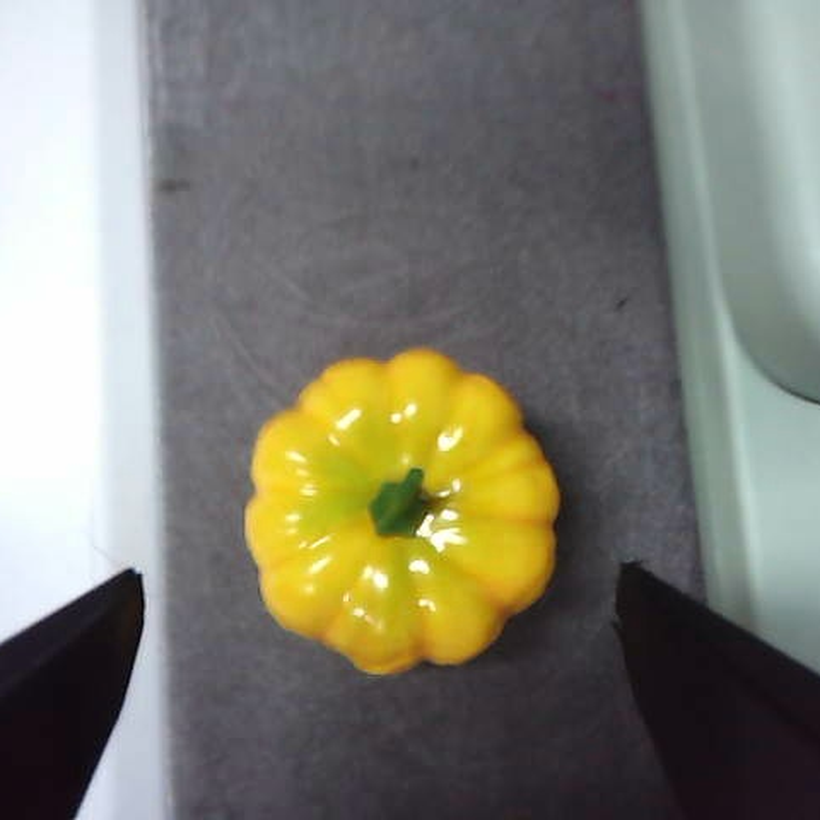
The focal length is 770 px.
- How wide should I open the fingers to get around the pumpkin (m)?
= 0.074
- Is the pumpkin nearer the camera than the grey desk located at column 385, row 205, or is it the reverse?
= pumpkin
